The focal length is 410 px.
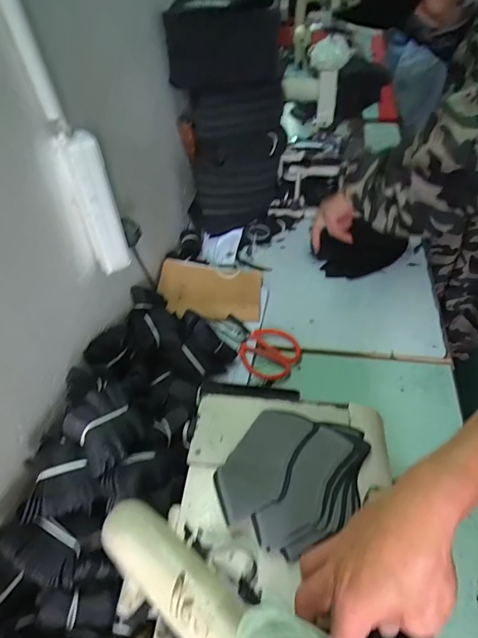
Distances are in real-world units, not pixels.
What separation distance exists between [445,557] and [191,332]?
483 mm

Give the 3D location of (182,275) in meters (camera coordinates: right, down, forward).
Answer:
(-0.111, -0.086, 0.805)

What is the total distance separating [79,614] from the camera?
43.3 centimetres

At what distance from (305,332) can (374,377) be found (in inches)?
5.86

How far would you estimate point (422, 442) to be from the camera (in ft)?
2.006

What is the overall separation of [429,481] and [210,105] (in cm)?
73.8

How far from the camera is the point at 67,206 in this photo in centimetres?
49.5

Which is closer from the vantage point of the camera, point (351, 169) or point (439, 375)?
point (439, 375)

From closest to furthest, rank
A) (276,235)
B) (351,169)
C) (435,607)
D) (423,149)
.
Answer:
(435,607) → (423,149) → (351,169) → (276,235)

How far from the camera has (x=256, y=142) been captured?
0.820 metres

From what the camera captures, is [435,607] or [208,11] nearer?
[435,607]

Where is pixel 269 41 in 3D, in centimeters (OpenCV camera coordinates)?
(4.7, -42.9, 63.8)

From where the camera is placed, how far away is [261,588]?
14.42 inches

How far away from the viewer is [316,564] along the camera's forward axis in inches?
12.66

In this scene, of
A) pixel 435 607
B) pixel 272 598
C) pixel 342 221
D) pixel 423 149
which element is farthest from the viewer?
pixel 342 221

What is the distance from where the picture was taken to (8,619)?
1.387ft

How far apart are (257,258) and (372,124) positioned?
26.63 inches

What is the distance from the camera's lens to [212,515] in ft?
1.347

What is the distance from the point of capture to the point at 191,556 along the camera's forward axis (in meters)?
0.290

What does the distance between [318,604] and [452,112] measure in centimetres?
60.1

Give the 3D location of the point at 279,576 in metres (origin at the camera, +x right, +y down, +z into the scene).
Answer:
(0.037, 0.231, 0.371)

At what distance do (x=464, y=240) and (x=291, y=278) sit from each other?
1.103 ft

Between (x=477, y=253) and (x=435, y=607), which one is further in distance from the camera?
(x=477, y=253)
